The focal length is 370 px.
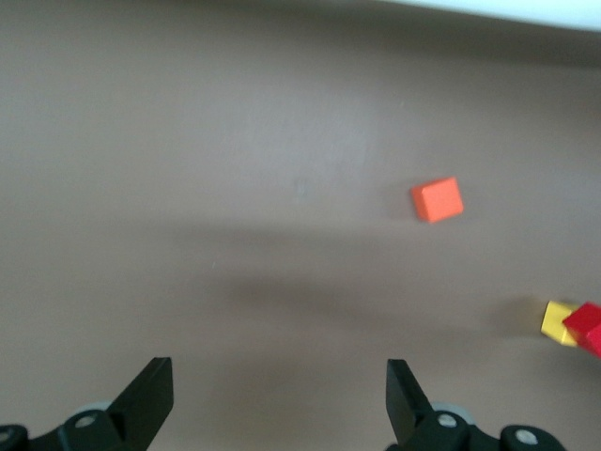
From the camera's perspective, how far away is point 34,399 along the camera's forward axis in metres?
0.58

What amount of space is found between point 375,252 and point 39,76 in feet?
1.78

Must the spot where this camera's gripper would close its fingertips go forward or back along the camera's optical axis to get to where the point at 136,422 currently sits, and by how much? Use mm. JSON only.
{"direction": "back", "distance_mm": 47}

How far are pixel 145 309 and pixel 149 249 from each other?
9.6 centimetres

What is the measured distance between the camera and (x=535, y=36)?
1.690 ft

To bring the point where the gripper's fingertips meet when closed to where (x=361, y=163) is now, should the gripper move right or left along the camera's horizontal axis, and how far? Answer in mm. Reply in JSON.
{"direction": "right", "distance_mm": 95}

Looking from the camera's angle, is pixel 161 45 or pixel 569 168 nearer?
pixel 161 45

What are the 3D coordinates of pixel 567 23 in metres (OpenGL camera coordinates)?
(0.370, 0.288, -0.506)

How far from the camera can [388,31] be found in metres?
0.51

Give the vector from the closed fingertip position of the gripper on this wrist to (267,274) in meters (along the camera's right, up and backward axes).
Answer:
(-0.045, -0.007, -0.394)

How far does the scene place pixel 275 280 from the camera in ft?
1.83

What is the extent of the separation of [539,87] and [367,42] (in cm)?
26.0

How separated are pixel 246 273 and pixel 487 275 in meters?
0.38

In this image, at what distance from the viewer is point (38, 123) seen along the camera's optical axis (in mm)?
515

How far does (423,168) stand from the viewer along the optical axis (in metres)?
0.54

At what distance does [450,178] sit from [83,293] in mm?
568

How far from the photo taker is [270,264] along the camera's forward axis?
21.86 inches

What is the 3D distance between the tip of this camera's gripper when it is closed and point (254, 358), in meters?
0.44

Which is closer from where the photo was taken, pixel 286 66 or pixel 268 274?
pixel 286 66

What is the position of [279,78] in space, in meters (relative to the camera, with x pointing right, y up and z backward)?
(-0.034, 0.214, -0.515)

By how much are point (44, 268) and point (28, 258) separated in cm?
2.7

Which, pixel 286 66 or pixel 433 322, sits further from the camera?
pixel 433 322

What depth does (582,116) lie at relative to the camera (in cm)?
53.4

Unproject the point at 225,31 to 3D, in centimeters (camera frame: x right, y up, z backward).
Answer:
(-10.8, 27.6, -50.4)

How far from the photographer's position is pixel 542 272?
569 mm
